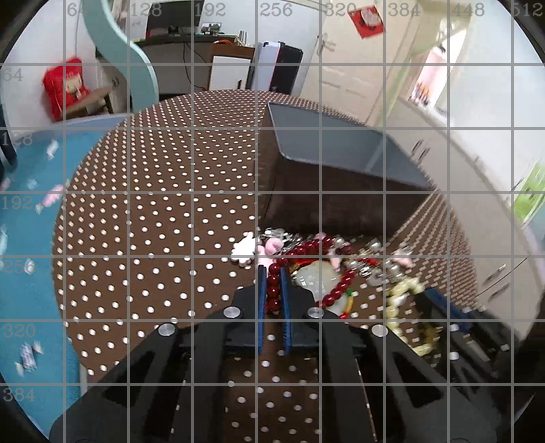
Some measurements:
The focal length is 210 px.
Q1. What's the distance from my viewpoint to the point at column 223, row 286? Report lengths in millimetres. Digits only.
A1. 126

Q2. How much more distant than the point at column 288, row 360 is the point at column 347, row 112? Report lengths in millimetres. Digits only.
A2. 1896

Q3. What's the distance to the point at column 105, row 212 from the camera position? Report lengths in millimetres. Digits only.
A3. 134

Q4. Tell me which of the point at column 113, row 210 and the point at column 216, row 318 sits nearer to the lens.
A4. point at column 216, row 318

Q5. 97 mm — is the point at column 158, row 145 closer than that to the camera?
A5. no

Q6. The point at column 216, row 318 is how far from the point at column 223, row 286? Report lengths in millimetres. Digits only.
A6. 56

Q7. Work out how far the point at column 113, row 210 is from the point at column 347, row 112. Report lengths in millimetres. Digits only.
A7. 2405

